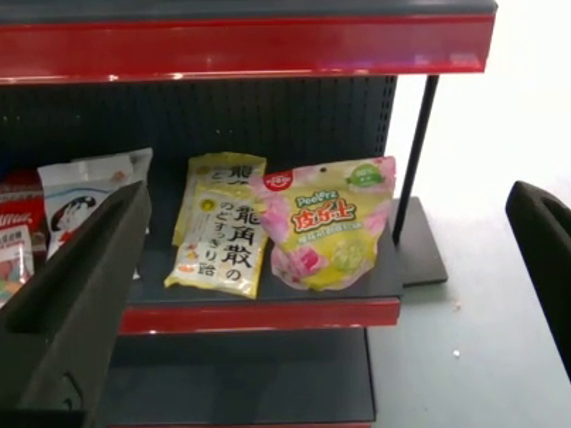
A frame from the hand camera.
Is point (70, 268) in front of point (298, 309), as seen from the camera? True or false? True.
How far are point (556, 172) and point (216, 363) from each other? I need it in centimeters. 126.6 centimetres.
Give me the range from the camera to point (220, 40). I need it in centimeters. 33.1 centimetres.
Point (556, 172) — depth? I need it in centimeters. 154.3 centimetres.
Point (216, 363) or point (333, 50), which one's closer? Point (333, 50).
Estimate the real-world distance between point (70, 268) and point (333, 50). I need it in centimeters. 28.7 centimetres.
